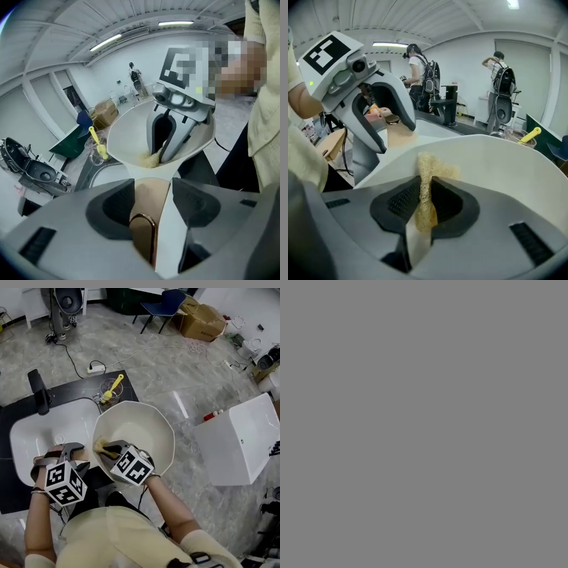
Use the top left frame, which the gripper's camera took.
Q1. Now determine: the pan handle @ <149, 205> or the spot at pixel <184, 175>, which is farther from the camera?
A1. spot at pixel <184, 175>

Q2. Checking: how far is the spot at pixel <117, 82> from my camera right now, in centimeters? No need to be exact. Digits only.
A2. 375

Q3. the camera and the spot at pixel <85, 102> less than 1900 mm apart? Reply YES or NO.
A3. NO

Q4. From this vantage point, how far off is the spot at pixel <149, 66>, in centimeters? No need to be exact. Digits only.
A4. 308

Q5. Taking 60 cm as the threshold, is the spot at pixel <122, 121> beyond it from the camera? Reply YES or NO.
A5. NO

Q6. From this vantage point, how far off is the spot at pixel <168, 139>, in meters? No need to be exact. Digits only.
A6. 0.14

